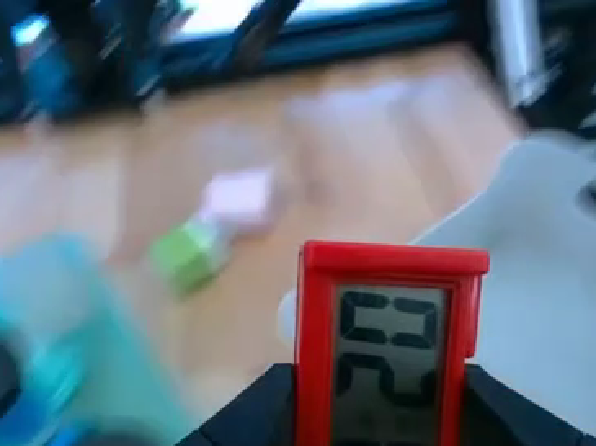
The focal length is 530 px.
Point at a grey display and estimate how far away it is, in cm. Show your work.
Location: (386, 330)
Endpoints: (333, 404), (438, 409)
Span in the image = sqrt((438 - 333)^2 + (409 - 404)^2) = 105 px
Physical span ≈ 2.0 cm
Distance from the camera = focal length * physical span / span in the image = 530 * 2.0 / 105 = 10.1 cm
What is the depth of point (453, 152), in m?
0.420
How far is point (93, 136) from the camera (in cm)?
47.4
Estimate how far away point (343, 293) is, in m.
0.098
